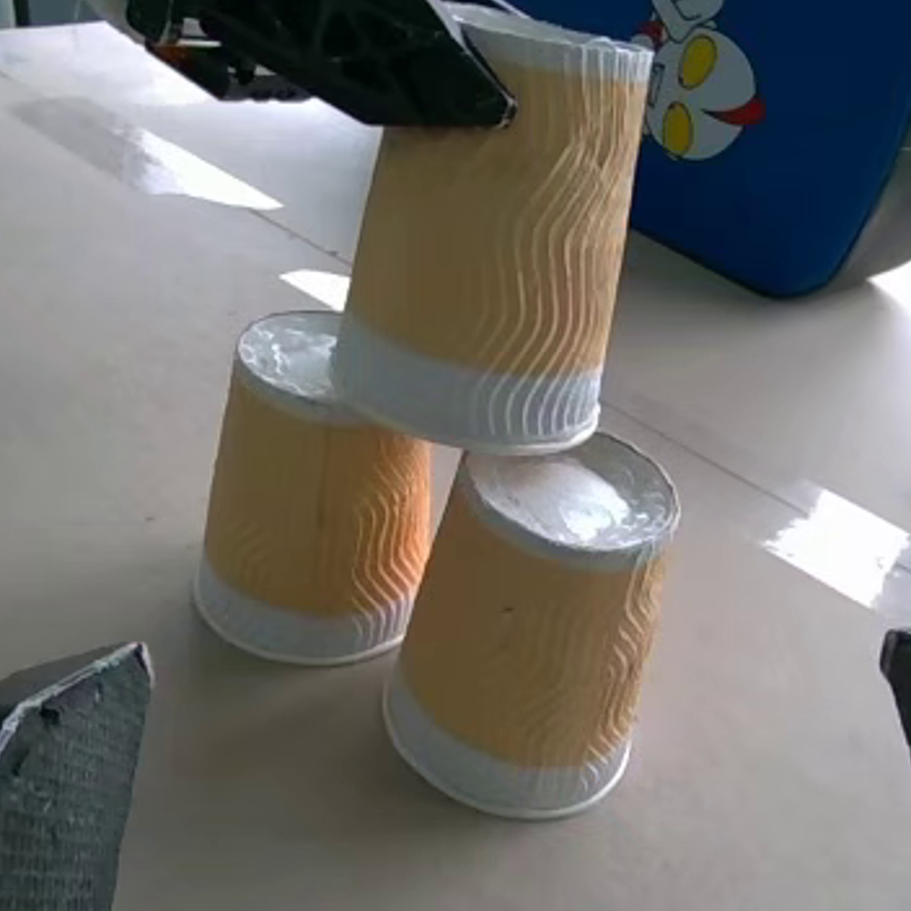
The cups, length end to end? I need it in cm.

9.6 cm end to end.

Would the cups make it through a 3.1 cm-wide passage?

no

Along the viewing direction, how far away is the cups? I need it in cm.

The depth is 24.2 cm.

